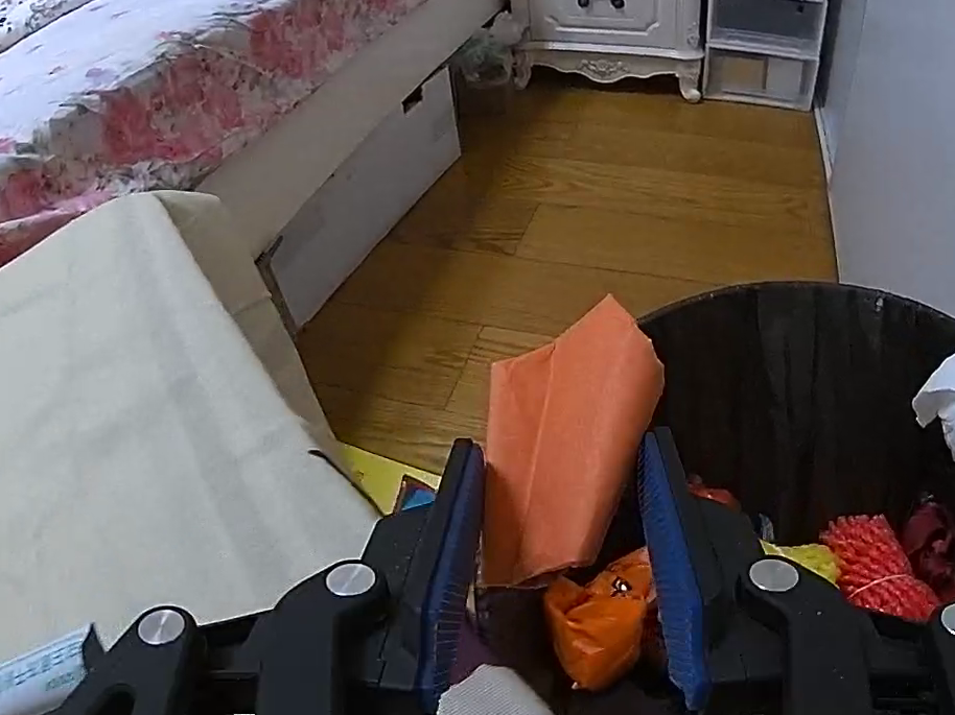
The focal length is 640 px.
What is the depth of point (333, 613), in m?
0.069
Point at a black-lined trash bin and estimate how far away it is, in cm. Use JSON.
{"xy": [814, 349], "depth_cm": 30.5}
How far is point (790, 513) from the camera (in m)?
0.309
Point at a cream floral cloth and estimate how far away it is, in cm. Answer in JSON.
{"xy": [30, 432], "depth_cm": 17.5}
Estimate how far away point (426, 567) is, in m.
0.081
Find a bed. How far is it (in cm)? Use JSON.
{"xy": [135, 67], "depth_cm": 58.8}
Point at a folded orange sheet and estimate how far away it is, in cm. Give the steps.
Position in the image: (568, 432)
Edges: (484, 436), (638, 447)
Span in pixels = √((638 - 484)² + (447 - 436)²) = 154 px
Actual span ≈ 3.0 cm
Depth = focal length · actual span / span in pixels = 640 · 3.0 / 154 = 12.5 cm
